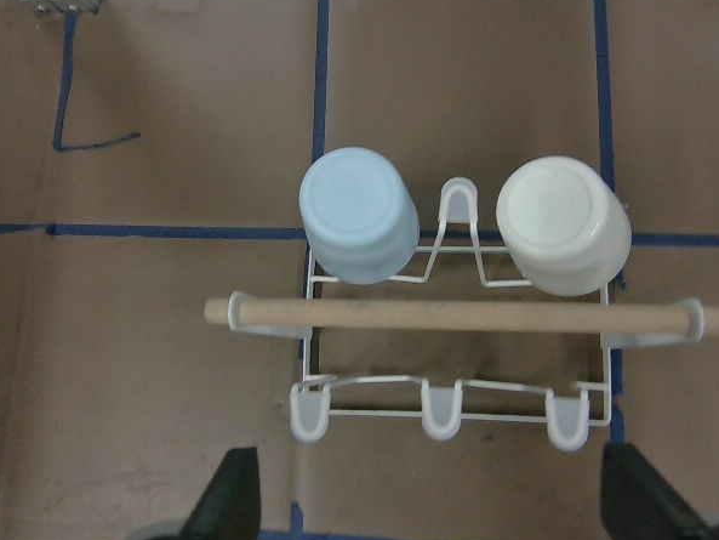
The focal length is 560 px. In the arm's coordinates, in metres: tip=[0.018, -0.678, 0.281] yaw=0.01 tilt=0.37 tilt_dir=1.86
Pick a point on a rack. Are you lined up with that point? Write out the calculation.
Rack: pixel (456, 415)
Where the gripper would land: (439, 432)
Error right in the image: about 0.009 m
Error up in the image: about 0.008 m
Image right, in the arm's axes = (cos(yaw), sin(yaw)) = (cos(0.01), sin(0.01)) = (1.000, 0.010)
Image up, in the arm's axes = (-sin(yaw), cos(yaw)) = (-0.010, 1.000)
Move = error right * image right + error up * image up = 0.009 * (1.000, 0.010) + 0.008 * (-0.010, 1.000) = (0.009, 0.008) m
Target = tip + move = (0.018, -0.678) + (0.009, 0.008) = (0.027, -0.670) m
Distance to move = sqrt(0.009^2 + 0.008^2) = 0.012 m
Lined up (within 0.02 m)? 0.012 < 0.02, so yes
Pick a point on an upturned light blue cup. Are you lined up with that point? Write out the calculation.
Upturned light blue cup: pixel (355, 212)
Where the gripper would land: (439, 432)
Error right in the image: about -0.039 m
Error up in the image: about 0.113 m
Image right, in the arm's axes = (cos(yaw), sin(yaw)) = (cos(0.01), sin(0.01)) = (1.000, 0.010)
Image up, in the arm's axes = (-sin(yaw), cos(yaw)) = (-0.010, 1.000)
Move = error right * image right + error up * image up = -0.039 * (1.000, 0.010) + 0.113 * (-0.010, 1.000) = (-0.040, 0.113) m
Target = tip + move = (0.018, -0.678) + (-0.040, 0.113) = (-0.022, -0.565) m
Distance to move = sqrt((-0.040)^2 + 0.113^2) = 0.120 m
Lined up (within 0.02 m)? 0.120 >= 0.02, so no
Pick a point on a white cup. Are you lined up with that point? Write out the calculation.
White cup: pixel (563, 226)
Where the gripper would land: (439, 432)
Error right in the image: about 0.069 m
Error up in the image: about 0.102 m
Image right, in the arm's axes = (cos(yaw), sin(yaw)) = (cos(0.01), sin(0.01)) = (1.000, 0.010)
Image up, in the arm's axes = (-sin(yaw), cos(yaw)) = (-0.010, 1.000)
Move = error right * image right + error up * image up = 0.069 * (1.000, 0.010) + 0.102 * (-0.010, 1.000) = (0.068, 0.103) m
Target = tip + move = (0.018, -0.678) + (0.068, 0.103) = (0.086, -0.575) m
Distance to move = sqrt(0.068^2 + 0.103^2) = 0.123 m
Lined up (within 0.02 m)? 0.123 >= 0.02, so no
